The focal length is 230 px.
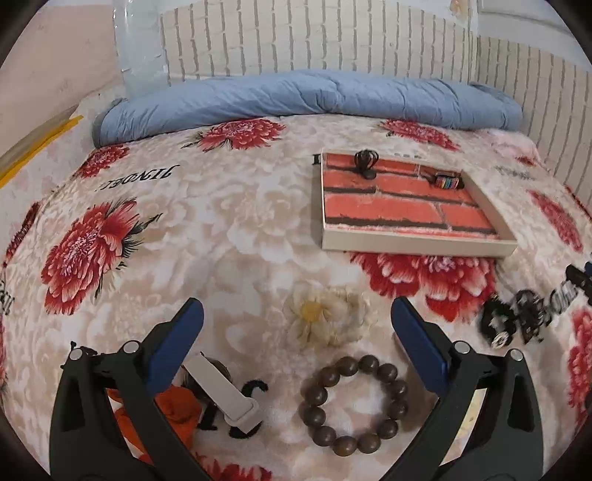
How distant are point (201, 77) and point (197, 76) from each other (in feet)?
0.094

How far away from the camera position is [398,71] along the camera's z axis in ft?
3.024

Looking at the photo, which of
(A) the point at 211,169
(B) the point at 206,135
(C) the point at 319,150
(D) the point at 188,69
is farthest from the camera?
(D) the point at 188,69

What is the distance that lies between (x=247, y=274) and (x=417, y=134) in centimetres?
67.5

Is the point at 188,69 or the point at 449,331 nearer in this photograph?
the point at 449,331

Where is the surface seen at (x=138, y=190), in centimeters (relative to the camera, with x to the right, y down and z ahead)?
(-33.7, -9.7, 39.8)

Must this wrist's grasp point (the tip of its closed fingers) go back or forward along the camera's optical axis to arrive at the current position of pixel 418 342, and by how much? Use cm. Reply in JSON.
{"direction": "back", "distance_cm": 5.3}

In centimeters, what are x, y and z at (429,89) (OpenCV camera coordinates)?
(56.2, -61.5, 69.1)

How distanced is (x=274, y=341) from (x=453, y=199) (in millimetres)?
400

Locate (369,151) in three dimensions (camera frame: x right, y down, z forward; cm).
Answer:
(13.5, -15.6, 38.8)

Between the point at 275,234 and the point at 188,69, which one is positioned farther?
the point at 188,69

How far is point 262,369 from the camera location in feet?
0.585

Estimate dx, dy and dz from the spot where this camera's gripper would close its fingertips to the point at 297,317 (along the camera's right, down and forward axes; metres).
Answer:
(0.002, 0.046, 0.085)

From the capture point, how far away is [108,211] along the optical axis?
1.149 feet

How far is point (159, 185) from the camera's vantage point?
407mm

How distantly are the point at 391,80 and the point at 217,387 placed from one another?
1056 mm

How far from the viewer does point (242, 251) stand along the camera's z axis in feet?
0.899

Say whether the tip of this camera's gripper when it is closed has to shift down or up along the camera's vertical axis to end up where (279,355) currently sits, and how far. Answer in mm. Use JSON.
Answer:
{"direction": "down", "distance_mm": 74}

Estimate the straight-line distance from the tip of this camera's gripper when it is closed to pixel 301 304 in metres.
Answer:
0.102

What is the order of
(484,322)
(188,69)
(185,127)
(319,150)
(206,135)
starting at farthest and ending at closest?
(188,69), (185,127), (206,135), (319,150), (484,322)

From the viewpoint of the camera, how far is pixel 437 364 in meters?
0.061

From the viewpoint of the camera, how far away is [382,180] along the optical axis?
15.63 inches

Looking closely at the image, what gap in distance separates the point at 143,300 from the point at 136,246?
0.103m

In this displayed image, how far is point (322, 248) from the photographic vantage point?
0.905 feet

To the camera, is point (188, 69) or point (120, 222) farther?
point (188, 69)

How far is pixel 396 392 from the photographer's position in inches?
5.77

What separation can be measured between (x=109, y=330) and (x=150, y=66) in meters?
1.276
